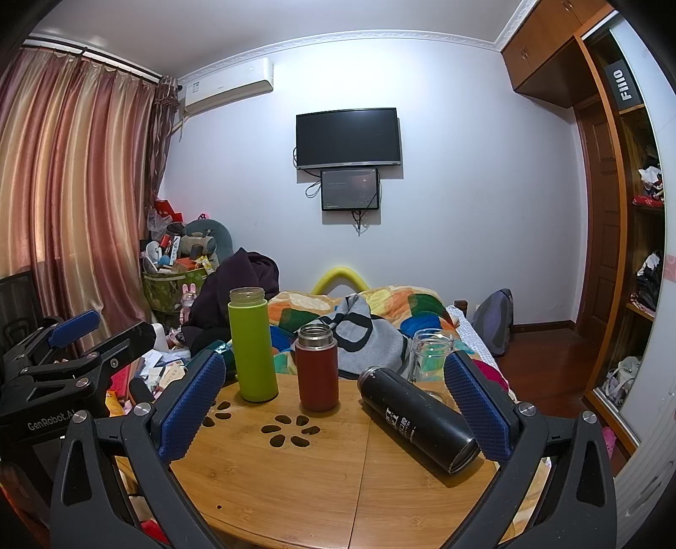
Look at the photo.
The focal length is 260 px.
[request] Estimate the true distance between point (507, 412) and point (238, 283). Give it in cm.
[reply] 112 centimeters.
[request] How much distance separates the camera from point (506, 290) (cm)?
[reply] 154 centimeters.
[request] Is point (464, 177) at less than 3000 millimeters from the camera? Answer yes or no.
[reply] Yes.
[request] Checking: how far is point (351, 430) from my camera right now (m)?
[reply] 0.31 meters.
